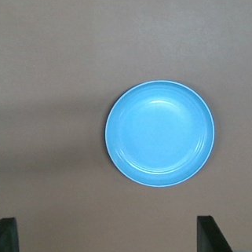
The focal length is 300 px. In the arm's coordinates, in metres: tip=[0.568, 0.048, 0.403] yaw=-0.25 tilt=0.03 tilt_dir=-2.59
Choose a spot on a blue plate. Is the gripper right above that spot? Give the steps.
Blue plate: pixel (159, 134)
Going straight down, the gripper lands at: (124, 112)
Offset right in the picture ≈ 0.065 m
Offset up in the picture ≈ -0.040 m
Picture right, in the arm's axes = (cos(yaw), sin(yaw)) = (cos(-0.25), sin(-0.25)) = (0.969, -0.247)
Picture up, in the arm's axes = (-sin(yaw), cos(yaw)) = (0.247, 0.969)
Move = offset right × picture right + offset up × picture up = 0.065 × (0.969, -0.247) + (-0.040) × (0.247, 0.969) = (0.053, -0.055) m
New position = tip + move = (0.568, 0.048) + (0.053, -0.055) = (0.621, -0.007) m
Distance to move = √(0.053² + (-0.055)²) = 0.076 m
Lined up (within 0.02 m)? 0.076 ≥ 0.02, so no
